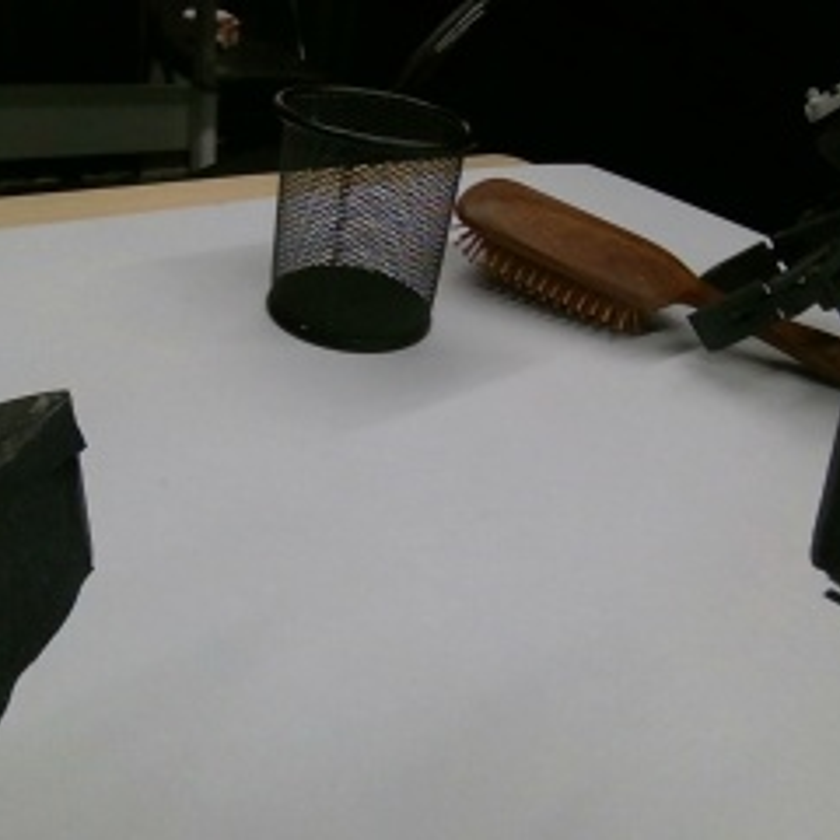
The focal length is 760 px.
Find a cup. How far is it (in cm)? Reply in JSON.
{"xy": [372, 148], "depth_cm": 30.0}
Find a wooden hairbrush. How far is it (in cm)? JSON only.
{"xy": [554, 253], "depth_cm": 39.7}
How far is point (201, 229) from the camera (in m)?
0.445
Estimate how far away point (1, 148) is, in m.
1.561
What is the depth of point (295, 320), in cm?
35.6
